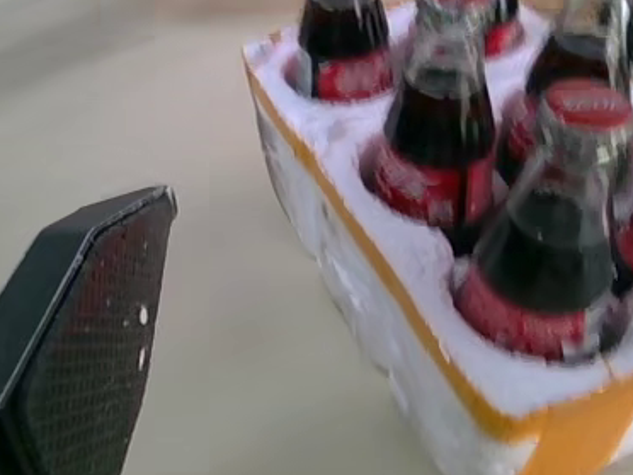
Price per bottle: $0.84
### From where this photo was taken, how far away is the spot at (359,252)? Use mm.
282 mm

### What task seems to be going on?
The gripper seems to be placing bottles into a holder or taking them out.

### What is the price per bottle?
The price per bottle is $0.84.

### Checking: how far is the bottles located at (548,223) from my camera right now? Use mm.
206 mm

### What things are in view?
There are dark drink bottles with red labels, a white holder with orange-yellow tape, a pale surface and a black gripper finger.

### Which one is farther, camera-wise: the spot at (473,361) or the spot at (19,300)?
the spot at (473,361)

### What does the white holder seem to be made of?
White foam, like polystyrene

